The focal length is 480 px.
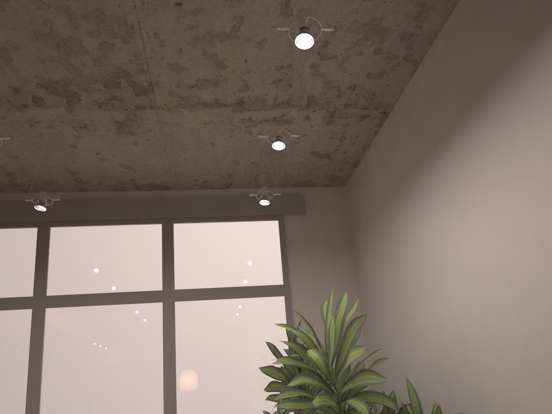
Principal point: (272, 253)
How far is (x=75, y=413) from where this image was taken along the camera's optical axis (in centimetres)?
362

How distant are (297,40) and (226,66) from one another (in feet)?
3.02

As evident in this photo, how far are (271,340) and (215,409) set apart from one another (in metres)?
0.71

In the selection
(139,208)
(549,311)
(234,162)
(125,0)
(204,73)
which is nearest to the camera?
(549,311)

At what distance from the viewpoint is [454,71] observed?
95.1 inches

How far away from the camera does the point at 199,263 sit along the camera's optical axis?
4061mm

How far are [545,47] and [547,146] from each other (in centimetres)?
37

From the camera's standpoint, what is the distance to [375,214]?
3.65 m

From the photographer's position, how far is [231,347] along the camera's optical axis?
12.8 feet

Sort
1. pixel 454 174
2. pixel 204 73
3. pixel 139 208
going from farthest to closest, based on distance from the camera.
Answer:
1. pixel 139 208
2. pixel 204 73
3. pixel 454 174

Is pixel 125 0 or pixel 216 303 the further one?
pixel 216 303

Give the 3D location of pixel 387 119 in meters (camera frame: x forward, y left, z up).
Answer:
(3.33, -0.80, 0.93)

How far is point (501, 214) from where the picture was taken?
2.07m

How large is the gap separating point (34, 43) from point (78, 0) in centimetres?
41

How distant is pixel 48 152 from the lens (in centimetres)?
336

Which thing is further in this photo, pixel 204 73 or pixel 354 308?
pixel 204 73

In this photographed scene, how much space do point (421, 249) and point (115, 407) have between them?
2560 millimetres

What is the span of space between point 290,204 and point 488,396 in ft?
8.09

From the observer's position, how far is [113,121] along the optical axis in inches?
123

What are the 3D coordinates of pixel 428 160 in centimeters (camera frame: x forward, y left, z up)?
(274, -90, 53)

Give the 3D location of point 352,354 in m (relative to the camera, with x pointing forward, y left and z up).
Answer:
(2.20, -0.37, -0.47)

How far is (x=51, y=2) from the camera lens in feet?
7.13
